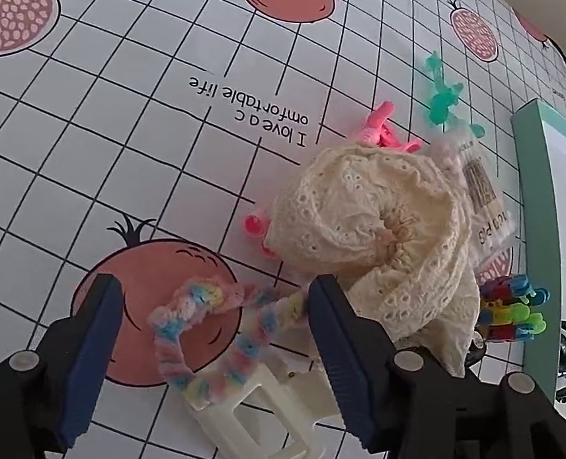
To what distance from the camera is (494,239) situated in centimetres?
21.3

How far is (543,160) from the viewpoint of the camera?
260 millimetres

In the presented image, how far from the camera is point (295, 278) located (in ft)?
0.615

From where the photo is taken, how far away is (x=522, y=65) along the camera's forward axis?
346 millimetres

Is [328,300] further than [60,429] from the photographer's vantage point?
Yes

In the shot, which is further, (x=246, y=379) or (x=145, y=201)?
(x=145, y=201)

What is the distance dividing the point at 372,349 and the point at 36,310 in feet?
0.422

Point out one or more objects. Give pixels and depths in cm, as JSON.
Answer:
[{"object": "pastel rainbow scrunchie", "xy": [207, 340], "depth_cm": 16.5}]

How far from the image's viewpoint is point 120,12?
0.187 metres

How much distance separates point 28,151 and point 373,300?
155 mm

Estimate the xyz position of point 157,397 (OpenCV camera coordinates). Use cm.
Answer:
(-4.8, 7.0, 15.1)

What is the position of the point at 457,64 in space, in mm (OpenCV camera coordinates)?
(147, -127, 290)

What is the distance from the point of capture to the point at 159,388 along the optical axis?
0.152m

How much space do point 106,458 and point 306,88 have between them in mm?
211

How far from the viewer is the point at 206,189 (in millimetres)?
182

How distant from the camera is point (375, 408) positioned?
0.075 metres

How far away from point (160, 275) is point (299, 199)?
69mm

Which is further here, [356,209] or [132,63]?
[132,63]
